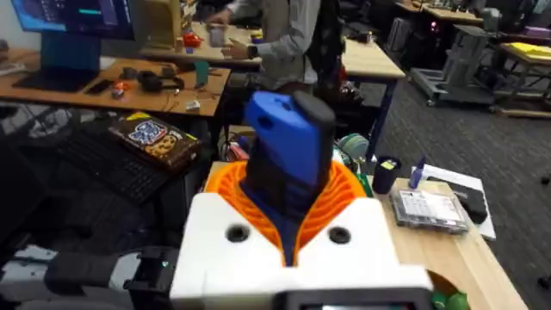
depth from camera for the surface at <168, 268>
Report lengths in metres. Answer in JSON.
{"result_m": 0.46}

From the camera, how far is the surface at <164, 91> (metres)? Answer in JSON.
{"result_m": 1.60}

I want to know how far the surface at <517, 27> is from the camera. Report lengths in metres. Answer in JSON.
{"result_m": 3.75}

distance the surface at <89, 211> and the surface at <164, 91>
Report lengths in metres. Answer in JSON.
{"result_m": 0.93}

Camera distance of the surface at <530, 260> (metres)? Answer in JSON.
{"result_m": 1.91}

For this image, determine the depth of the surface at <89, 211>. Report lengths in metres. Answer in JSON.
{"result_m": 1.92}

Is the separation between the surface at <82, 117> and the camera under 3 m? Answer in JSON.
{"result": true}

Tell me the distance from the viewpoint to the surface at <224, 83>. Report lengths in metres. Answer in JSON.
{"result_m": 1.78}

